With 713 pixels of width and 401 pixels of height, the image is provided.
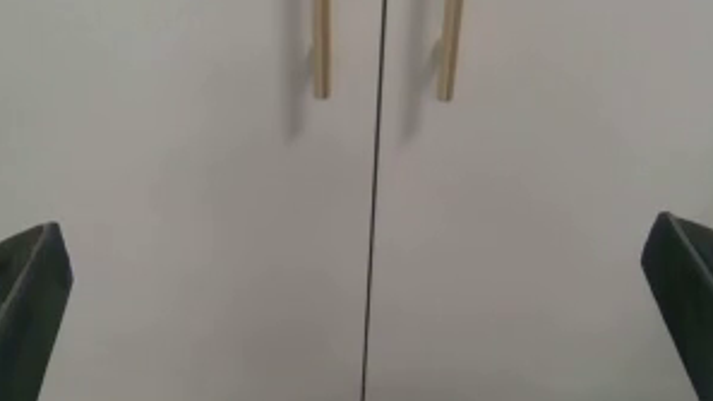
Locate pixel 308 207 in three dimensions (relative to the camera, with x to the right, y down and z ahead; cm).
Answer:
(-3.9, 0.6, 61.0)

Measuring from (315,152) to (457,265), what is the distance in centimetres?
16.0

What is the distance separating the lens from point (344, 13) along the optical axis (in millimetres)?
519

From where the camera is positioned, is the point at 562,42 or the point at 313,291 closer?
the point at 562,42

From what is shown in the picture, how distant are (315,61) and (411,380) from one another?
1.165 ft

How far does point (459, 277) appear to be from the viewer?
25.85 inches

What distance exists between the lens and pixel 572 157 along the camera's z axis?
0.59m

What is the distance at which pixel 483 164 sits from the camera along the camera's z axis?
0.59 metres

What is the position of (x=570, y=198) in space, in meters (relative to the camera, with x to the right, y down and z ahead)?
(0.162, -0.001, 0.610)

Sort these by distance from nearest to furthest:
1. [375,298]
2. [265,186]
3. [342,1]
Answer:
[342,1], [265,186], [375,298]

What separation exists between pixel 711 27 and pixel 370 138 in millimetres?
234

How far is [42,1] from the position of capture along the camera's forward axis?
506 millimetres

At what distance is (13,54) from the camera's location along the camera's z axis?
0.53 meters

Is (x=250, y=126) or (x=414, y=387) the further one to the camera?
(x=414, y=387)

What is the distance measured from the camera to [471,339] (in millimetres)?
702

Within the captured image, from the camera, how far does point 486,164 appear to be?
23.25 inches

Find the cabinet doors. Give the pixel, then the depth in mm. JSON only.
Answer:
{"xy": [375, 152], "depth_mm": 583}

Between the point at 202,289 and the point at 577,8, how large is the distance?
36.3 centimetres
